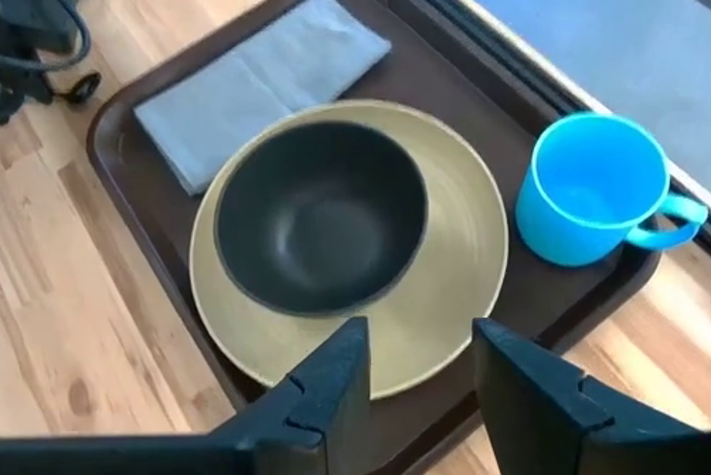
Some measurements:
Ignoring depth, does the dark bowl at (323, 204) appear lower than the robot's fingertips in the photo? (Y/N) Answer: N
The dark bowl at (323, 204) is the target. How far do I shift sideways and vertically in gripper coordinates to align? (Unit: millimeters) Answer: left: 61 millimeters, down: 36 millimeters
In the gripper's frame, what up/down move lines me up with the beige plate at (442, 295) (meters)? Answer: down: 0.100 meters
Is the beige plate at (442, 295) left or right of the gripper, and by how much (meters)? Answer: right: 0.034 meters
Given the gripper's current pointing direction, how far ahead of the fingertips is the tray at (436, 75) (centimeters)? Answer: around 38.8 centimeters
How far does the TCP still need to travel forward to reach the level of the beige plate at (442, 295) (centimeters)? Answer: around 23.5 centimeters
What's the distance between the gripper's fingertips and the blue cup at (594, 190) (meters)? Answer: around 0.306 meters
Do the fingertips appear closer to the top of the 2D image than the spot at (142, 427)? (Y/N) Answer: Y
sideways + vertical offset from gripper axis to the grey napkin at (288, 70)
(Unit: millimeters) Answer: left: 108 millimeters, up: 70 millimeters
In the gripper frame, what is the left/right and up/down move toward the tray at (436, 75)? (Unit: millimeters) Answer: right: 39 millimeters, up: 64 millimeters
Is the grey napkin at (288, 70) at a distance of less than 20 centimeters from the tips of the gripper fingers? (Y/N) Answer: N
